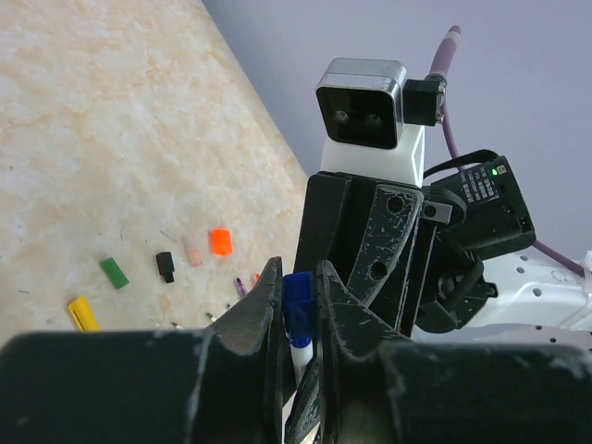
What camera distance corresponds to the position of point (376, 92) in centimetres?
16.7

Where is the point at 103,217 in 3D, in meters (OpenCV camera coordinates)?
(-0.201, -0.005, 0.364)

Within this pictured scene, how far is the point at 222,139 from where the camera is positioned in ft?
1.85

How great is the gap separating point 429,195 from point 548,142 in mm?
557

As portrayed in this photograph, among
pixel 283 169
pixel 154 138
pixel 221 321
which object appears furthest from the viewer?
pixel 283 169

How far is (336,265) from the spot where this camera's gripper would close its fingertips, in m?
0.04

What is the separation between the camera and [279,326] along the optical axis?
0.10m

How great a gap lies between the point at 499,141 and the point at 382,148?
1.809 ft

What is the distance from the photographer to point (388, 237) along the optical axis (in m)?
0.17

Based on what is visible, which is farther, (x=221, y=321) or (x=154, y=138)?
(x=154, y=138)

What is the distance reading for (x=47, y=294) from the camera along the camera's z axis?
0.989 ft

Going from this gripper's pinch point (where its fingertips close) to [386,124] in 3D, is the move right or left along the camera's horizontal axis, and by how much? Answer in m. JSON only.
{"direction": "right", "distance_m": 0.042}

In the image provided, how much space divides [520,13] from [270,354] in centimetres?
68.7

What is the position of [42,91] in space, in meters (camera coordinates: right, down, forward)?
(-0.262, -0.133, 0.361)

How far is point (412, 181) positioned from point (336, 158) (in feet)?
0.14

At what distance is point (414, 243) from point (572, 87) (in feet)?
1.87

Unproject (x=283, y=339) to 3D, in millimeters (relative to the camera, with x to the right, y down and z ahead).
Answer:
(-5, 37, 113)

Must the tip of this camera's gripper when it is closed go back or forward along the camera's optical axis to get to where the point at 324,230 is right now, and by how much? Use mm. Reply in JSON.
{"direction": "forward", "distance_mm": 36}

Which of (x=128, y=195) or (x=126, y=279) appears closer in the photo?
(x=126, y=279)

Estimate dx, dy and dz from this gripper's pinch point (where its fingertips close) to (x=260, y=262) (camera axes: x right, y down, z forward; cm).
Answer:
(-6.0, 3.9, 38.0)

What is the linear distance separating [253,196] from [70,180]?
0.883ft

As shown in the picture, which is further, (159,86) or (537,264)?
(159,86)

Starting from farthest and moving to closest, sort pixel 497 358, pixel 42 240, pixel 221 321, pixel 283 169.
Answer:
pixel 283 169 → pixel 42 240 → pixel 221 321 → pixel 497 358

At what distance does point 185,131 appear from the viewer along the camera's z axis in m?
0.51

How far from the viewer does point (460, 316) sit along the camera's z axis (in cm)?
30.5

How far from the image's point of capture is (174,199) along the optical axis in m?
0.45

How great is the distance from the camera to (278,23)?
687mm
